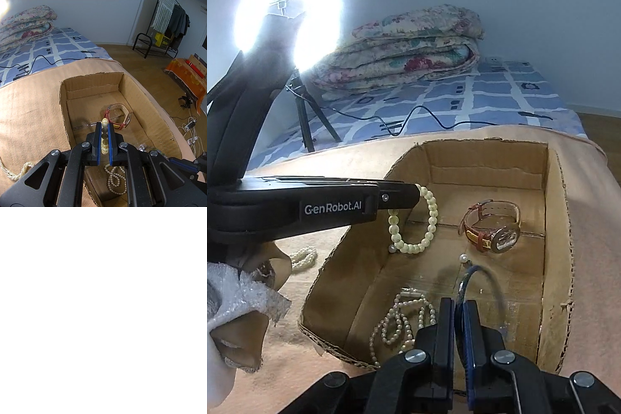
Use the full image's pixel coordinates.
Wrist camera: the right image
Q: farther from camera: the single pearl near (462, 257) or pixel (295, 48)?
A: the single pearl near (462, 257)
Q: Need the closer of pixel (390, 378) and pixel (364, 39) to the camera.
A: pixel (390, 378)
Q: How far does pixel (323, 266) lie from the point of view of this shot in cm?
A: 18.6 cm
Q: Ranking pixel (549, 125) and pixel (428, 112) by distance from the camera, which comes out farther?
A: pixel (428, 112)
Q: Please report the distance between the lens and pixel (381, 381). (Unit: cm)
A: 6.2 cm
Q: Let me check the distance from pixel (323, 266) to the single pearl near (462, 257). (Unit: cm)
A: 12.4 cm
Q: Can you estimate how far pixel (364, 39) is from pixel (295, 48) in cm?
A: 99.9 cm
